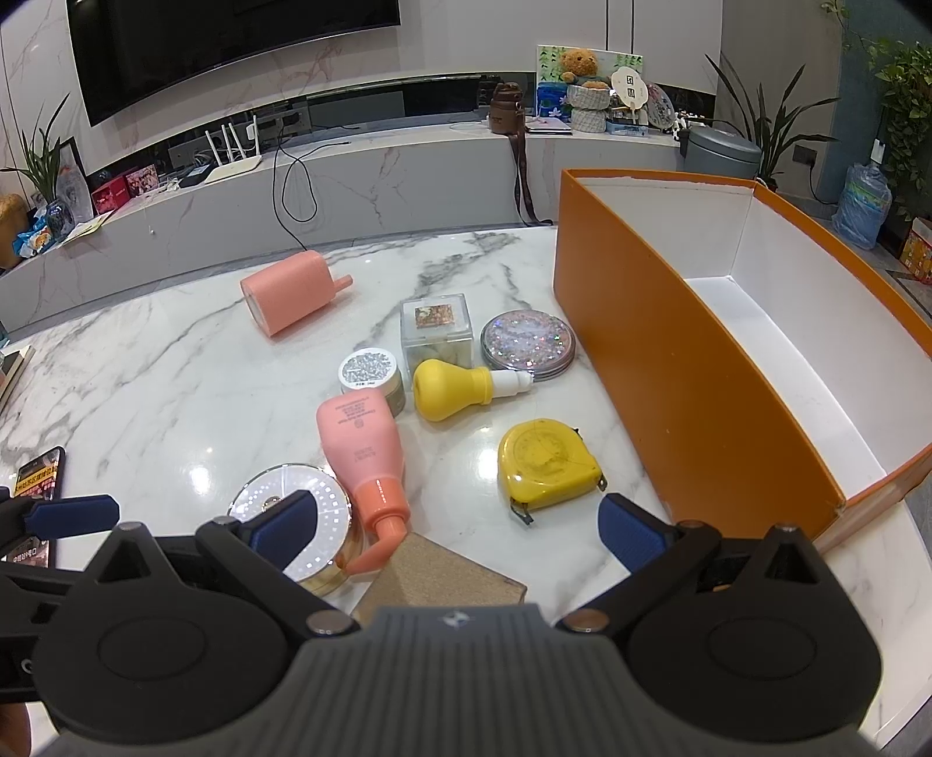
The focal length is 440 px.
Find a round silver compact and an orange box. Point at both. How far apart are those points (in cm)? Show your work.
Round silver compact: pixel (535, 343), depth ~ 31.8 cm
Orange box: pixel (733, 282), depth ~ 39.1 cm
Difference across the image ~ 24.9 cm
Depth difference = 39.1 - 31.8 = 7.3 cm
Total distance = sqrt(difference across the image**2 + depth difference**2) = sqrt(24.9**2 + 7.3**2) = 25.9 cm
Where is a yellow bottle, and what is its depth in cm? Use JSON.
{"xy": [444, 387], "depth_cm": 26.5}
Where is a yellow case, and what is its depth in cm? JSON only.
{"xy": [545, 463], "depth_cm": 23.8}
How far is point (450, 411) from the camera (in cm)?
27.5
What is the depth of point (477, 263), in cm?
42.7
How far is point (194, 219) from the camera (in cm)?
121.1
